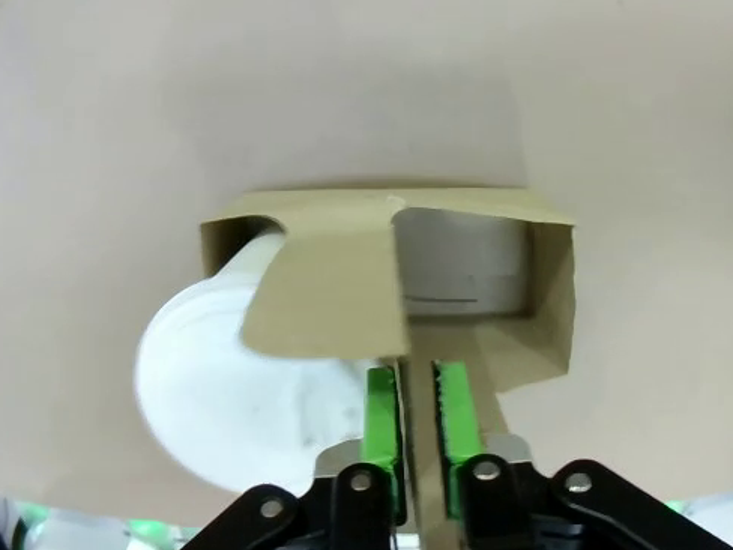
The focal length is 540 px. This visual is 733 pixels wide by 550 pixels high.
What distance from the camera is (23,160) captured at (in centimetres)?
32.1

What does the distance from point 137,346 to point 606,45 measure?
0.37m

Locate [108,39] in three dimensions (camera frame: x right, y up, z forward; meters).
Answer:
(-0.164, 0.148, 0.297)

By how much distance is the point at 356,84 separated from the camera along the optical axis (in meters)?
0.31

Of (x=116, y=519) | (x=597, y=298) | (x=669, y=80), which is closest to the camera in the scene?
(x=669, y=80)

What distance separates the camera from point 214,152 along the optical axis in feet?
1.05

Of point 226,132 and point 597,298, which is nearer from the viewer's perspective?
point 226,132

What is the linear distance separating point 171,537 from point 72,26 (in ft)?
1.87

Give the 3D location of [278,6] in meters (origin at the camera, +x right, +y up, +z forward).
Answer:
(-0.053, 0.157, 0.292)

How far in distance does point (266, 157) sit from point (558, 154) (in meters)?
0.18

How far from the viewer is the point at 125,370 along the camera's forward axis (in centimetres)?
36.8

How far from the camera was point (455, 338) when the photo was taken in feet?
1.07

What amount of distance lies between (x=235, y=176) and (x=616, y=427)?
1.078 ft

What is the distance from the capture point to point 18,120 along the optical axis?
1.025 ft

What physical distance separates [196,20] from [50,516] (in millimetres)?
626

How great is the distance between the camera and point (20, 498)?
416mm

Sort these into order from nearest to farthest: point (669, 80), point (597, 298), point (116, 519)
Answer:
1. point (669, 80)
2. point (597, 298)
3. point (116, 519)

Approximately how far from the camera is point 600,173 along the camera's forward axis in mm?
319

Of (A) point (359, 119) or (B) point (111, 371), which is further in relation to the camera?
(B) point (111, 371)

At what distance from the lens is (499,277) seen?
1.110 ft

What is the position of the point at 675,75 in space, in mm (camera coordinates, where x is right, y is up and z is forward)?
(199, 129, 297)

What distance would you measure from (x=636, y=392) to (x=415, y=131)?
0.25 metres

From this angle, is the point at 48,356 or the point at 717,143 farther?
the point at 48,356
